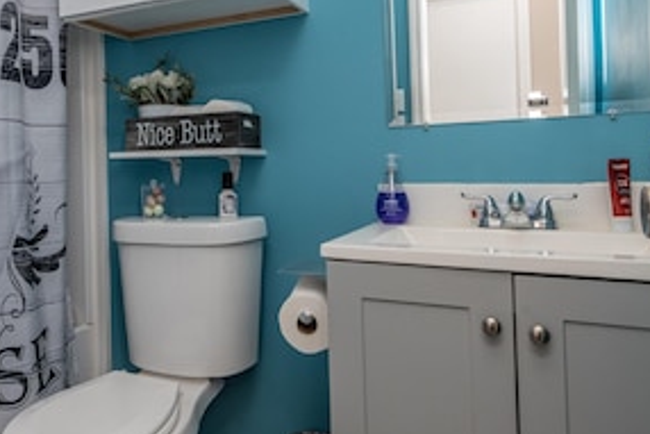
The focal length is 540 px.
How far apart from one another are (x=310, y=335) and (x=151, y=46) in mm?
1025

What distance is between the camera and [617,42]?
133cm

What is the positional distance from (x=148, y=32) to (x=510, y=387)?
1340 millimetres

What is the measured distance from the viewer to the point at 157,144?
1.47 meters

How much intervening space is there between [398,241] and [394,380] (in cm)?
26

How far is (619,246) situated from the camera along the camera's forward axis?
1159 millimetres

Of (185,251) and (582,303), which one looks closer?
(582,303)

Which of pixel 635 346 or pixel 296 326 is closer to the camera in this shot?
pixel 635 346

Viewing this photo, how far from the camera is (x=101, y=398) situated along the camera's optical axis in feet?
3.93

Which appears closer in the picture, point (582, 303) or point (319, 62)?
point (582, 303)

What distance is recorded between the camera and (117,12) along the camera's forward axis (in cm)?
135

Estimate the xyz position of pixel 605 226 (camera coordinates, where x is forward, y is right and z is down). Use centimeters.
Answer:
(134, 57, 1)

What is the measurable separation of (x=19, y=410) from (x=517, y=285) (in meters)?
1.25

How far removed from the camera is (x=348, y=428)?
1.09 meters

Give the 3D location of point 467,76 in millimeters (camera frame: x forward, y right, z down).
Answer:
(1422, 323, -354)

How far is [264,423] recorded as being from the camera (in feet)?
5.33

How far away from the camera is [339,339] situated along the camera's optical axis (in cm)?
108

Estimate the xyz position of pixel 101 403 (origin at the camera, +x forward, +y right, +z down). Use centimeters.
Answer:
(118, -51, 42)

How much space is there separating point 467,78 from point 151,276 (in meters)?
0.94

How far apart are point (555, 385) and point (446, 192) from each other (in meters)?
0.54

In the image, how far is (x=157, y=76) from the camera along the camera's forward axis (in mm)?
1494
